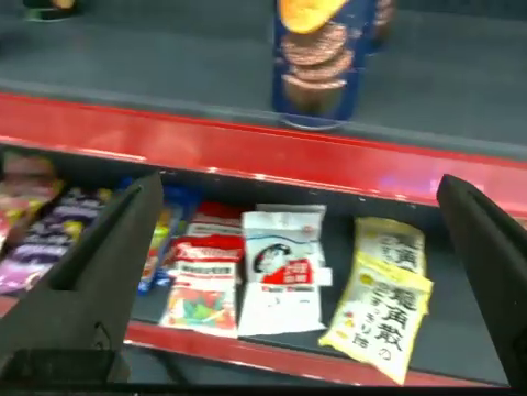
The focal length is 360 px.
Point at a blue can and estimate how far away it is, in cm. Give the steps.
Pixel: (320, 55)
Opposite edges: (274, 62), (363, 65)
Size in pixels = √((363 - 274)² + (65 - 62)²) = 89 px
Actual size ≈ 5.8 cm
Distance = focal length × actual size / size in pixels = 360 × 5.8 / 89 = 23.5 cm
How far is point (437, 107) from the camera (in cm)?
28.8
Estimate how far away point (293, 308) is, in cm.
58.7
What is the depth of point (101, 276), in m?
0.082
